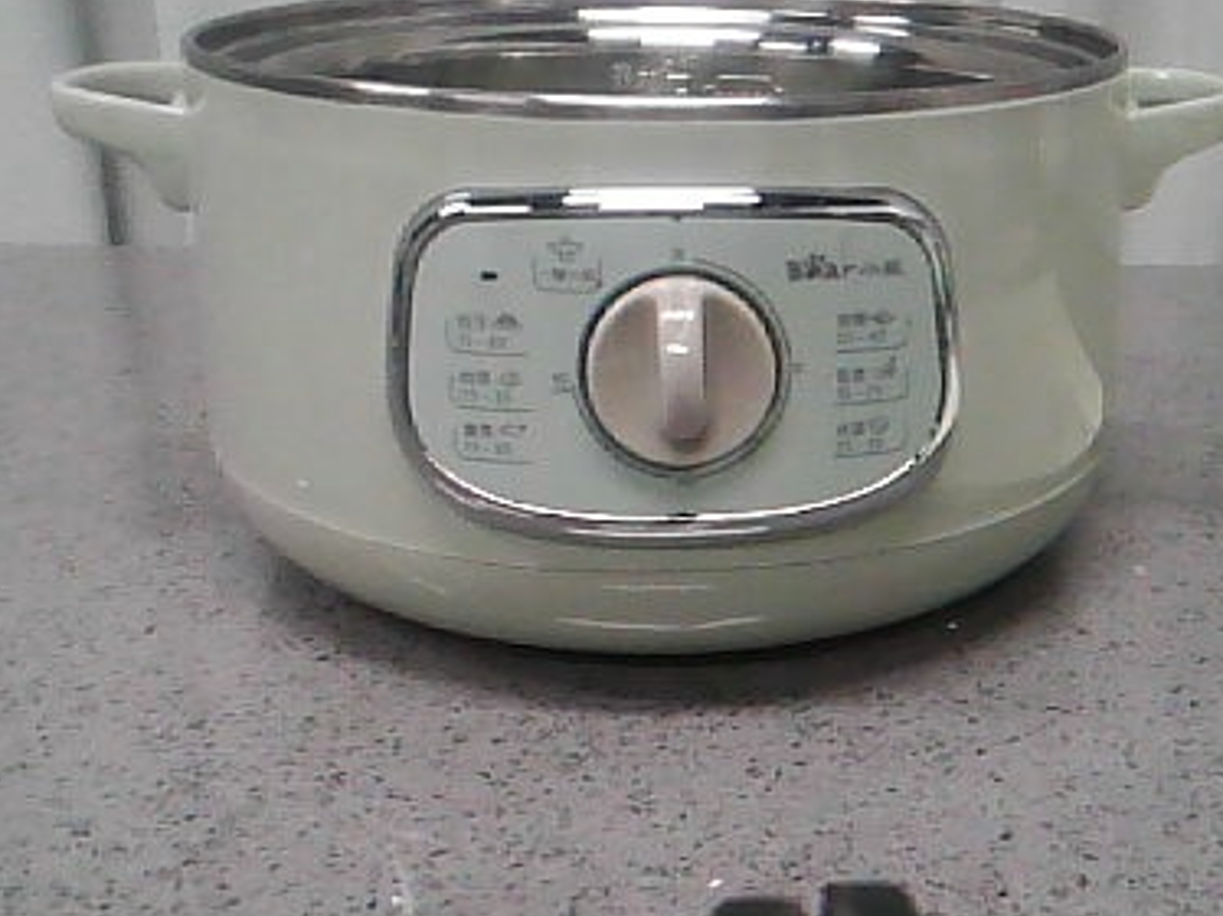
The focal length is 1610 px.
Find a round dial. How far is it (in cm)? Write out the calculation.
Position in the image: (681, 358)
Edges: (583, 369), (776, 369)
Size in the image = 776 - 583 = 193 px
Actual size ≈ 3.9 cm
Distance from the camera = focal length · actual size / size in the image = 1610 · 3.9 / 193 = 32.5 cm
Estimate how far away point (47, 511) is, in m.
0.478
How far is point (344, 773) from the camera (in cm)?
34.8
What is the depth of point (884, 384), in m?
0.343
